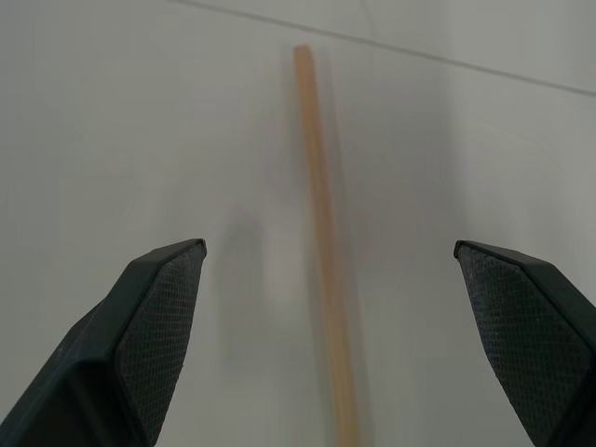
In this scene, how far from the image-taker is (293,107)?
15.4 centimetres

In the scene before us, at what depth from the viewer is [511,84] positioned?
0.162 metres

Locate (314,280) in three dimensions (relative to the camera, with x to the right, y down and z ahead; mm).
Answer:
(6, 21, 139)

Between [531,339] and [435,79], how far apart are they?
0.126m

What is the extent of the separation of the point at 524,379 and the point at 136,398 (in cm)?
7.3

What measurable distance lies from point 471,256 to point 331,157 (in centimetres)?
7.2

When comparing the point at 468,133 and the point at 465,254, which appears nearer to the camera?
the point at 465,254

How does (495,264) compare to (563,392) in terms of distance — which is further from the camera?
(495,264)

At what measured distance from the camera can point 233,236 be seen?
0.141 m

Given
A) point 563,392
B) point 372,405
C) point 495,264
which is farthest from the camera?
point 372,405

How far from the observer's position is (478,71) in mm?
163

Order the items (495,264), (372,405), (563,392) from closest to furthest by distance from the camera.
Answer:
(563,392) → (495,264) → (372,405)

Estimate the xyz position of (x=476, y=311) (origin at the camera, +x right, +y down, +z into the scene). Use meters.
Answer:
(0.045, 0.022, 0.093)

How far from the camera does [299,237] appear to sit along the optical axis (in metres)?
0.142

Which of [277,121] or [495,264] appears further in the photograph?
[277,121]

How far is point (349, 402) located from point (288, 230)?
0.216 feet

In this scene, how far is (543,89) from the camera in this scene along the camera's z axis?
16.2cm

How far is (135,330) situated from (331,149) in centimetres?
10.9

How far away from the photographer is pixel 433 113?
0.516 feet

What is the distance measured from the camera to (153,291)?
68 mm

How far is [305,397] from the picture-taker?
0.421ft

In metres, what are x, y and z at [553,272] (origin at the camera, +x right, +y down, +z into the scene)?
(0.051, 0.010, 0.073)

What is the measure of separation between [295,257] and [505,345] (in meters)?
0.078
